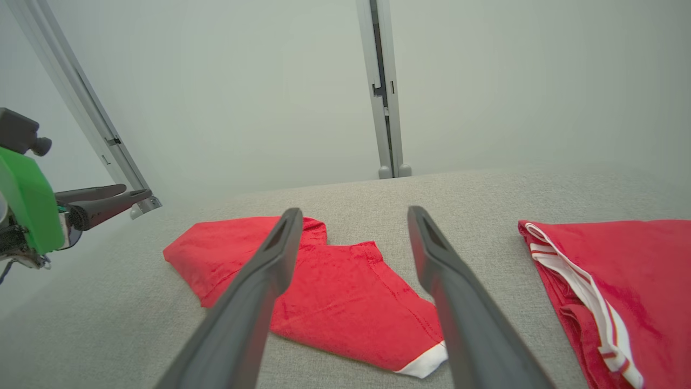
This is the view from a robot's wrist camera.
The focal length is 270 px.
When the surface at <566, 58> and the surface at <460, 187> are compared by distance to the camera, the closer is the surface at <460, 187>.
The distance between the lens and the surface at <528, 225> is 28.0 cm.
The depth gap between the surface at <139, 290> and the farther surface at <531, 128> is 39.2 cm.
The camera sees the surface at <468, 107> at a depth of 76.4 cm.
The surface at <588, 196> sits 36.7 cm from the camera.
